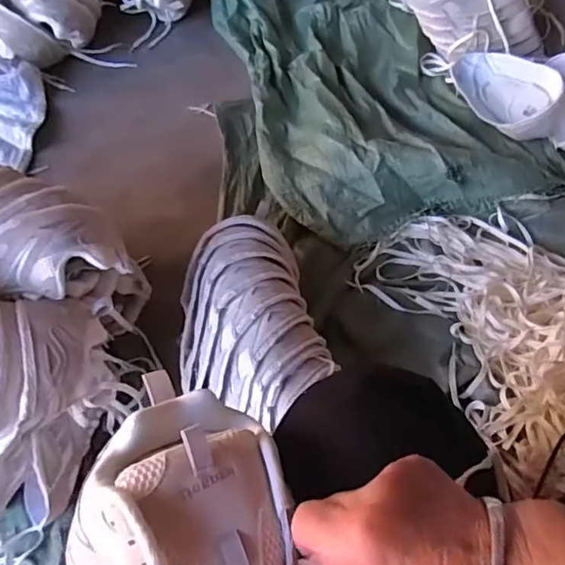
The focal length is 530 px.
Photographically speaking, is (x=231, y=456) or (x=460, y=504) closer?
(x=460, y=504)

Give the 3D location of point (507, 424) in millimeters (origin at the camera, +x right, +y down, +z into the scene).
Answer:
(293, 184, 656)

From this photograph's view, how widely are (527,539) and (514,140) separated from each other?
0.89m

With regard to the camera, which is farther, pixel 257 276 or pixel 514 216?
pixel 514 216

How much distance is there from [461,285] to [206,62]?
741 mm

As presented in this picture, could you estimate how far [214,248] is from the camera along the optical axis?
0.74 m

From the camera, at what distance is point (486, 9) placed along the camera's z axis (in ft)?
3.23

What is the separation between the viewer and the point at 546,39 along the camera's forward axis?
3.668 ft

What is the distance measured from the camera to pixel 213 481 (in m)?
0.30

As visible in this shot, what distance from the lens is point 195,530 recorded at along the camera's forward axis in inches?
11.55

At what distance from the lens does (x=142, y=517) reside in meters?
0.28

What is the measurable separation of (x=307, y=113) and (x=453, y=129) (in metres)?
0.28

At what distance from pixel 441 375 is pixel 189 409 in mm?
447

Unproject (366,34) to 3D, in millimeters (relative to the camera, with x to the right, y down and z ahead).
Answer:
(188, -546, 1131)

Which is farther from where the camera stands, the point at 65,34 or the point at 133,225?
the point at 65,34

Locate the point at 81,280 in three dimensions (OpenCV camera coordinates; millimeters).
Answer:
(-244, -4, 701)

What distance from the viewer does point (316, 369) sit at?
26.14 inches

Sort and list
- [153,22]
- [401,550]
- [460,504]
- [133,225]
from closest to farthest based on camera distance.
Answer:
[401,550]
[460,504]
[133,225]
[153,22]

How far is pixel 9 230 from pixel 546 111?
0.91m

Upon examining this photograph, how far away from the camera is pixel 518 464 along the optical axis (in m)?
0.65

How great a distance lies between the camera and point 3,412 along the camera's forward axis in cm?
58.4

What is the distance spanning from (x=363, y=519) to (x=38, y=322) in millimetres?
468

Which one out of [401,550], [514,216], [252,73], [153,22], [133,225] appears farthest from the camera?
[153,22]
